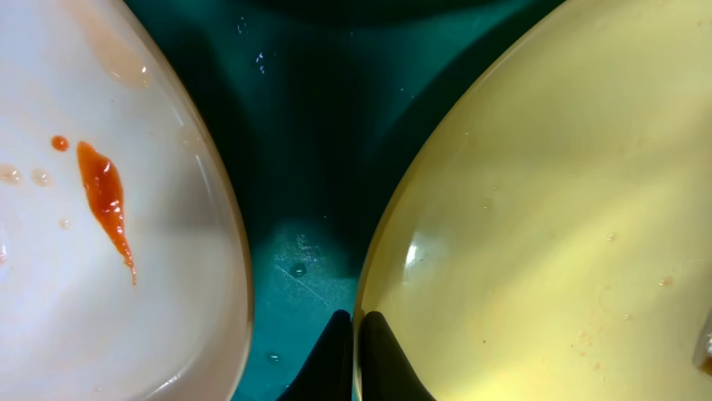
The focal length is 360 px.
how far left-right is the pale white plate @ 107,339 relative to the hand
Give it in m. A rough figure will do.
0.08 m left.
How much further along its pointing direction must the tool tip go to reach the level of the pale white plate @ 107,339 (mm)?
About 10 mm.
